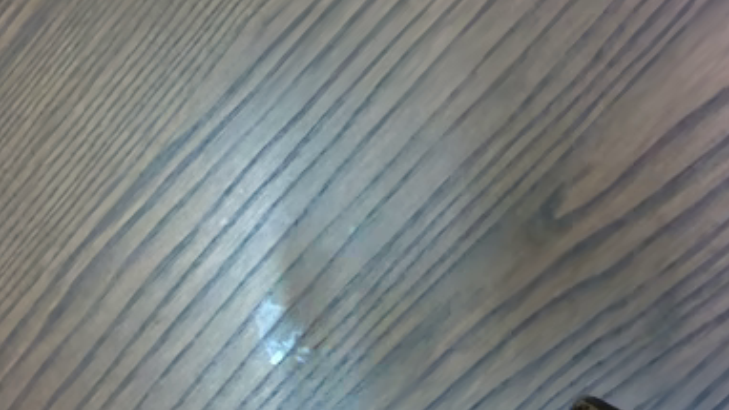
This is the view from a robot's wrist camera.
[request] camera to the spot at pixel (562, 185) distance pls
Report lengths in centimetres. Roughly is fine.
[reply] roughly 23 cm
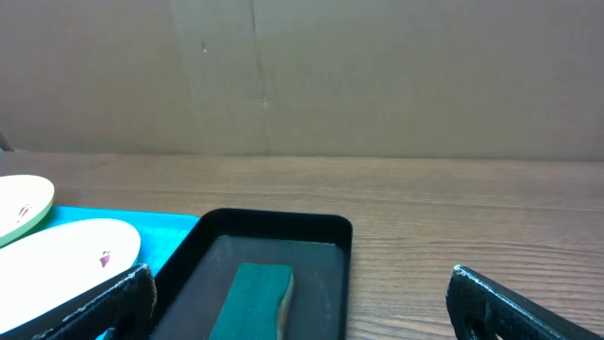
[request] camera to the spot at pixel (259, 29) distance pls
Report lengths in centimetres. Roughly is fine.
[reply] roughly 54 cm
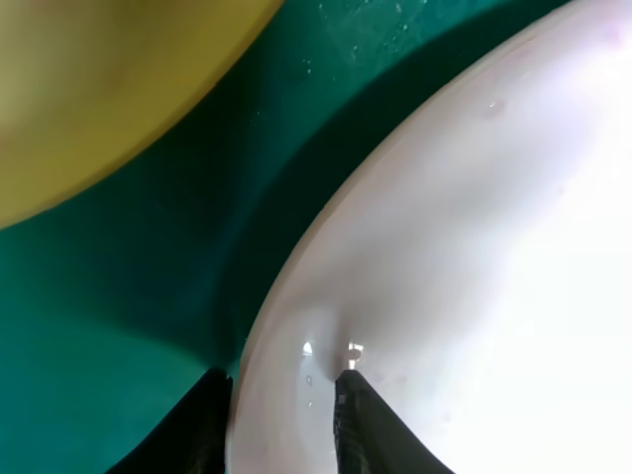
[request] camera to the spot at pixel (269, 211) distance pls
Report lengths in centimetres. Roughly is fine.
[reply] roughly 9 cm
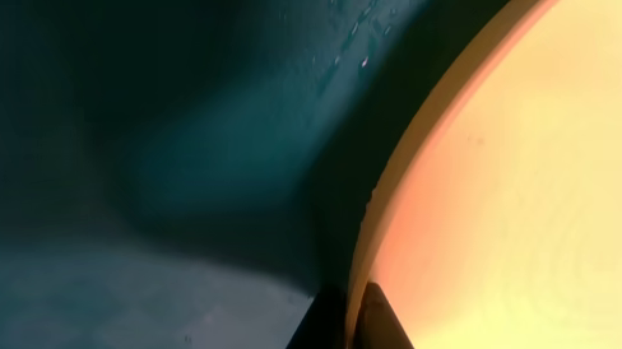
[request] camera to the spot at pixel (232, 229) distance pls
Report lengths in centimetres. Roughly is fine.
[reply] roughly 9 cm
